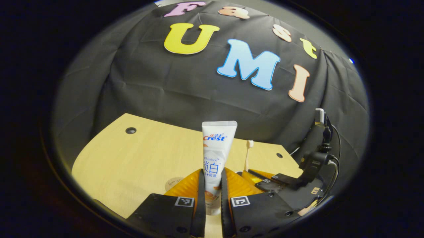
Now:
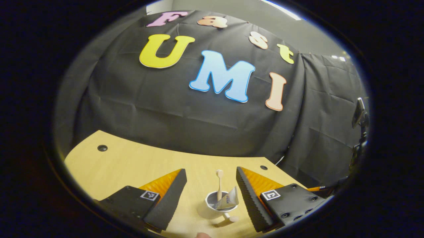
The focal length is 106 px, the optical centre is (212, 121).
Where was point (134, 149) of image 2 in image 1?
[163, 129]
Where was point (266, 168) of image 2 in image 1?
[281, 156]
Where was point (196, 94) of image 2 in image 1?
[224, 79]
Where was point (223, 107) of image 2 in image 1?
[249, 93]
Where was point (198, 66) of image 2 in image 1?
[225, 54]
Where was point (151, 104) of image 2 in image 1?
[180, 88]
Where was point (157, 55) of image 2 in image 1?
[182, 42]
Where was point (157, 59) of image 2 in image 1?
[183, 46]
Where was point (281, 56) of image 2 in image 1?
[304, 50]
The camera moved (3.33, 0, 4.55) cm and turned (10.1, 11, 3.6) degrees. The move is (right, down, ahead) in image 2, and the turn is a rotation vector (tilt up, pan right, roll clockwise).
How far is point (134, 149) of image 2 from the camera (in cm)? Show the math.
Same point in image 1: (163, 129)
Lens distortion: too large to triangulate
Estimated depth ≈ 42.8 cm
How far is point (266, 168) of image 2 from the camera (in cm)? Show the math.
Same point in image 1: (281, 156)
Lens distortion: too large to triangulate
Estimated depth ≈ 57.8 cm
